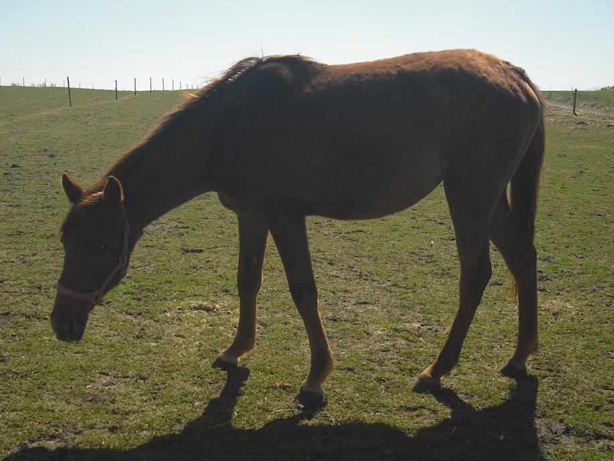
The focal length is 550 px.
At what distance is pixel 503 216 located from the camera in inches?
181

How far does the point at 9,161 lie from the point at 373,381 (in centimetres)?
1190

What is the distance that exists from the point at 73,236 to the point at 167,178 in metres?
0.78

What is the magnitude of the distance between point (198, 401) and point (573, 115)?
2159cm

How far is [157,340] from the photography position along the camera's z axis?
15.9 feet

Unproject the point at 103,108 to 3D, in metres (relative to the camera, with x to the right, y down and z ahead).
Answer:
(-9.50, -5.70, 25.98)

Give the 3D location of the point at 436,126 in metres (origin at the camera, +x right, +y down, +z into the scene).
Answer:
(0.96, -0.76, 4.14)

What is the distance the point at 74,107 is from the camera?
26.5 meters

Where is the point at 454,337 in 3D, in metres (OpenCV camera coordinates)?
(1.13, 0.82, 4.23)

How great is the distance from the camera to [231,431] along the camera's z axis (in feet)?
11.8

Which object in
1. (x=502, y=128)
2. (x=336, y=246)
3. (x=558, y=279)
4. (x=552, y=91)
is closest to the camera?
(x=502, y=128)

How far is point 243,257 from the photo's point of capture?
4.68 m

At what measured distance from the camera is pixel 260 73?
433cm

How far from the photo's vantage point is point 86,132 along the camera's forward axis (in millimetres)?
18228

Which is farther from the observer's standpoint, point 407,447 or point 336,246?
point 336,246

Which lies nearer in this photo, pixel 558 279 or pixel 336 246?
pixel 558 279

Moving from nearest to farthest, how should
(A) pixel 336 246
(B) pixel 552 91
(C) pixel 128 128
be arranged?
(A) pixel 336 246 < (C) pixel 128 128 < (B) pixel 552 91

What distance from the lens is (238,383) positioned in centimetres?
425

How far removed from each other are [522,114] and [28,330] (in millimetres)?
4520

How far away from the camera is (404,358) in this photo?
4.60 metres

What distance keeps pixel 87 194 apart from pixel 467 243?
8.98 ft

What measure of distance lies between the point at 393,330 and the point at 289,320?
100 centimetres

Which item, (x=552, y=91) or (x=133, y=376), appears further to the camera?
(x=552, y=91)
